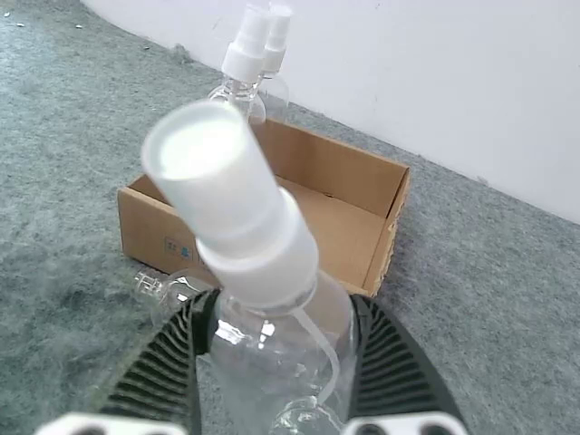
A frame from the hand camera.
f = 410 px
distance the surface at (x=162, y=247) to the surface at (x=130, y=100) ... 251 mm.
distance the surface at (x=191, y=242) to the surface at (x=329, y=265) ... 107 mm.
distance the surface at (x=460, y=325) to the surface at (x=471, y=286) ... 44 mm.
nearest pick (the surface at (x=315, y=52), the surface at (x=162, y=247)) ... The surface at (x=162, y=247).
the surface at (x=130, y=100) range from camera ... 430 mm.
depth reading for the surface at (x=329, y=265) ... 296 mm.
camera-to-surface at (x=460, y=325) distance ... 280 mm.
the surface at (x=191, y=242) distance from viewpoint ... 233 mm.
